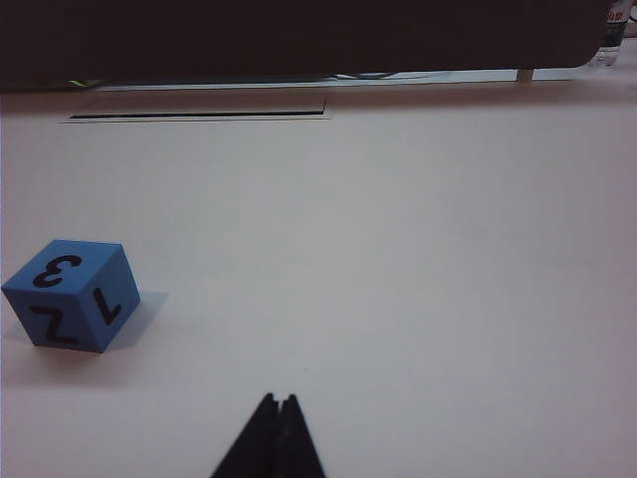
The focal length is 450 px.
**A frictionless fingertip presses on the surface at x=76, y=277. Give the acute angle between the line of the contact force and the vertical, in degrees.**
1

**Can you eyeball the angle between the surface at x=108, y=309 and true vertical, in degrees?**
2

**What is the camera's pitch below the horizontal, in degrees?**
34

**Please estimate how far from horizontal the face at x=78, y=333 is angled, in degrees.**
88

